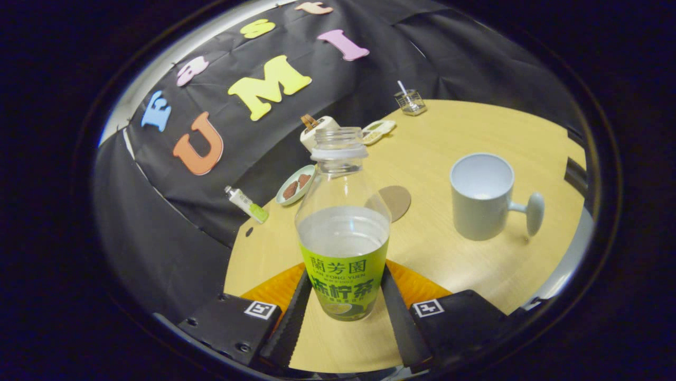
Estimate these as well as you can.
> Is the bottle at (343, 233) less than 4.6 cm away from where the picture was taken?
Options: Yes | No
No
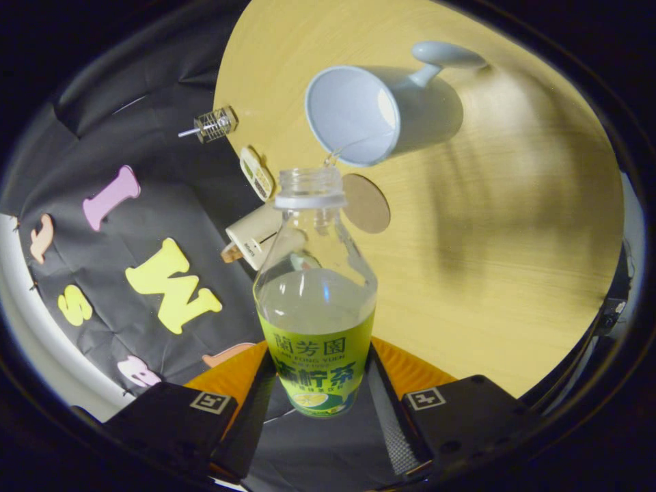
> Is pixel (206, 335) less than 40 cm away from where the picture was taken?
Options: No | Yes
No
